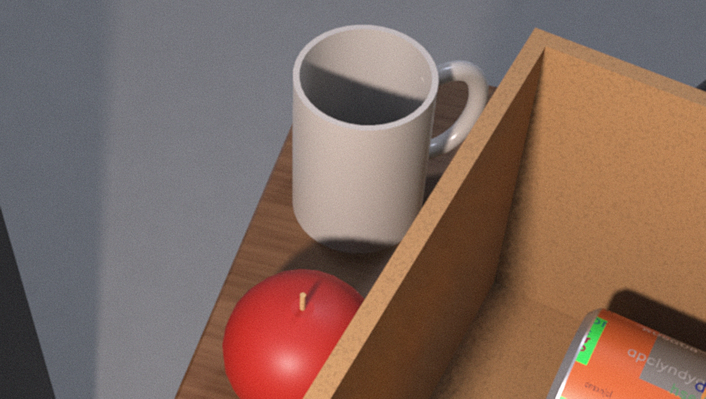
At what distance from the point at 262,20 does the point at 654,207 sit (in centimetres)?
147.2

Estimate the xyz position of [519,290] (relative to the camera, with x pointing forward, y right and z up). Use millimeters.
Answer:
(642, 83, -45)

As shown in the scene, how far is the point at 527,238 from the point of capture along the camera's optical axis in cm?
61.0

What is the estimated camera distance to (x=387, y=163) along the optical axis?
60.5cm

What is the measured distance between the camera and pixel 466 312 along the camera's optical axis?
23.80 inches

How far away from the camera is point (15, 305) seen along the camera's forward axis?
3.561 feet

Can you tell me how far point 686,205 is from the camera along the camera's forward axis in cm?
54.3

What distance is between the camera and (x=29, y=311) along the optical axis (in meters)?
1.120

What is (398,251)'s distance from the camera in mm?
450

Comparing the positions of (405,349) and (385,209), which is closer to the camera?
(405,349)

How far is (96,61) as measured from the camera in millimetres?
1905

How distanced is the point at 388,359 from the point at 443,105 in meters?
0.276

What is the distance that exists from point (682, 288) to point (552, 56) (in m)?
0.135

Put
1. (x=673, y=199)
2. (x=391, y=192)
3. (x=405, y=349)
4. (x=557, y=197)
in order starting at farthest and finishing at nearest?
1. (x=391, y=192)
2. (x=557, y=197)
3. (x=673, y=199)
4. (x=405, y=349)

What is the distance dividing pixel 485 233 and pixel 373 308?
0.462 feet

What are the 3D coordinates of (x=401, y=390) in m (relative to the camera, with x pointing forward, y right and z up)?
(0.528, 0.020, -0.078)

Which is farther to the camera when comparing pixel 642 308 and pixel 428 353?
pixel 642 308

